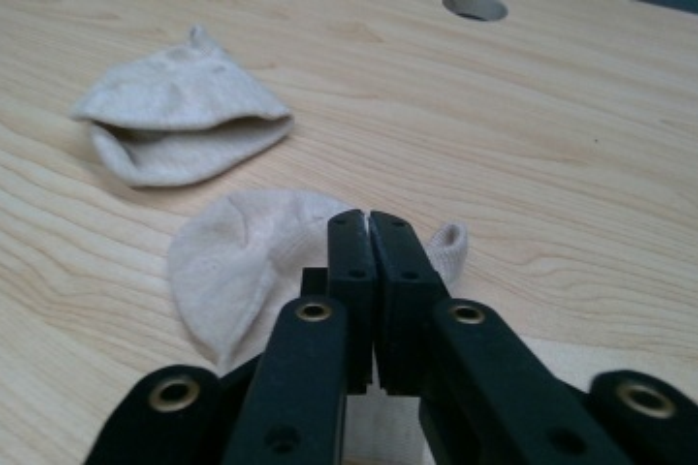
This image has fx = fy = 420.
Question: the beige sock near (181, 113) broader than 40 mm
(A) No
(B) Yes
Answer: (B) Yes

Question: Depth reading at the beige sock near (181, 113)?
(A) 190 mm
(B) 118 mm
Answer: (A) 190 mm

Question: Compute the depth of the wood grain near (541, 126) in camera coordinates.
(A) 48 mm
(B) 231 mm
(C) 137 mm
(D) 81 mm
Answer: (B) 231 mm

